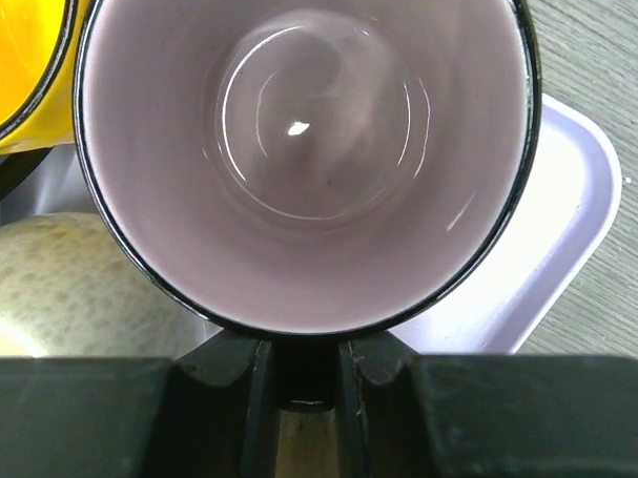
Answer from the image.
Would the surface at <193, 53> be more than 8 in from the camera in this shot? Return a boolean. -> false
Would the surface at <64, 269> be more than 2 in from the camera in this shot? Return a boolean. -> true
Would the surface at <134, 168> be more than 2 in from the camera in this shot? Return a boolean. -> true
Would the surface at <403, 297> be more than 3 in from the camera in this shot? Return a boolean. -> true
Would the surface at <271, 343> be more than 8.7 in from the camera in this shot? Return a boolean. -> false
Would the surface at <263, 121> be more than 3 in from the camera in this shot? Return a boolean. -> true
